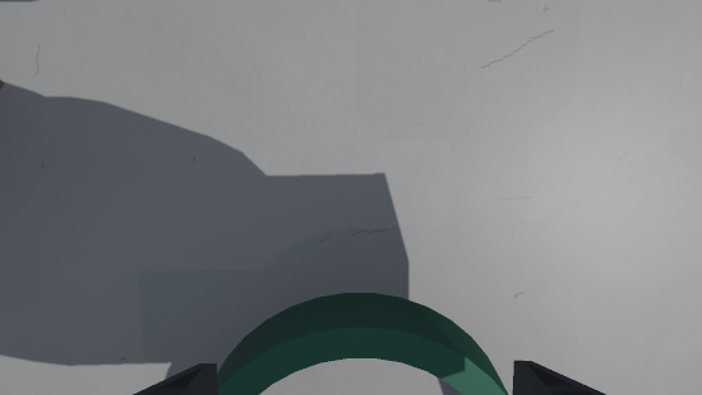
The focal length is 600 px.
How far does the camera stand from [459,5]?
154mm

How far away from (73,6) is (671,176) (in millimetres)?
166

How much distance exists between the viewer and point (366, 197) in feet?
0.536

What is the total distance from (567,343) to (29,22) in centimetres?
17.0

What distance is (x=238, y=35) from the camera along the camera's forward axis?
15.5cm

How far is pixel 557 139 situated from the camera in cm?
16.1

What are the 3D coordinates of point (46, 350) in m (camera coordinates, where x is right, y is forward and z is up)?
(-0.086, 0.171, -0.043)

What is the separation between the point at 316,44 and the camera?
0.509 ft

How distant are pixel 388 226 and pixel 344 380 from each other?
4.8 centimetres

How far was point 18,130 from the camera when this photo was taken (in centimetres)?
15.9

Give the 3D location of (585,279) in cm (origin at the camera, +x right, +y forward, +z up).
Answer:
(6.7, 16.9, -2.3)

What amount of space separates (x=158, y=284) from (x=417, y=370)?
7.8cm

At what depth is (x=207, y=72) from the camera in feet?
0.513

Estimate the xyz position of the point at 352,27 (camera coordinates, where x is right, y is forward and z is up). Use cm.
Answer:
(0.0, 15.4, 4.4)

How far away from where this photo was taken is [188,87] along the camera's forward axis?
157 millimetres

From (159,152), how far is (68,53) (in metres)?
0.033

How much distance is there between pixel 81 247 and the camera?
165mm
